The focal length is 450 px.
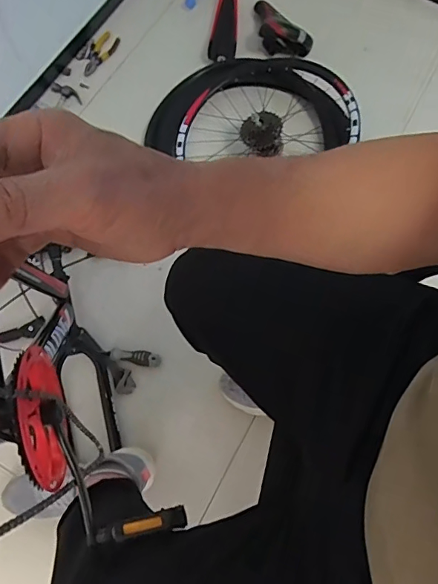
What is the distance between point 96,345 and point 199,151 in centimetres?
55.9

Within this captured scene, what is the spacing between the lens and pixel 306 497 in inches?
19.27

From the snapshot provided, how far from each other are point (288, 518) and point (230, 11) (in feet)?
4.141

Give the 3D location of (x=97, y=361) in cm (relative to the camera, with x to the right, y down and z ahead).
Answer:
(-27.0, 15.3, 100.3)

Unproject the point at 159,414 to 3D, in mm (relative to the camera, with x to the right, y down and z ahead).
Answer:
(-134, 275, 1018)

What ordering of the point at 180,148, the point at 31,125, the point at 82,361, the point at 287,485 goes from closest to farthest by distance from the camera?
1. the point at 31,125
2. the point at 287,485
3. the point at 82,361
4. the point at 180,148

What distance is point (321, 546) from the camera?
1.545 ft

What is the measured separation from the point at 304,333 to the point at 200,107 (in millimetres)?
906

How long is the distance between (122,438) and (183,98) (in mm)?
892

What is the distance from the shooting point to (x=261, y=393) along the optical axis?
53.1cm

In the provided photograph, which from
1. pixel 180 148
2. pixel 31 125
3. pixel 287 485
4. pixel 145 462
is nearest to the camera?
pixel 31 125

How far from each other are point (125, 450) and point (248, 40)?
3.694ft

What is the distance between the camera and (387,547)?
0.353m

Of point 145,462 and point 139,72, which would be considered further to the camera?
point 139,72

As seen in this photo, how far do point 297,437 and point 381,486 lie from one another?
4.94 inches

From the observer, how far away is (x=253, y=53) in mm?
1275

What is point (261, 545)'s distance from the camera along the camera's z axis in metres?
0.481

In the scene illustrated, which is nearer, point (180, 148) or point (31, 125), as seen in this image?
point (31, 125)

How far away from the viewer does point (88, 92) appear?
47.59 inches

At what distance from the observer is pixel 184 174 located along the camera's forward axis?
24.0 cm

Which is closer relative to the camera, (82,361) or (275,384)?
(275,384)

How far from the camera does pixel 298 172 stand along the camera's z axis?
0.911 feet

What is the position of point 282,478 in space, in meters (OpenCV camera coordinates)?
(0.070, 0.205, 0.502)
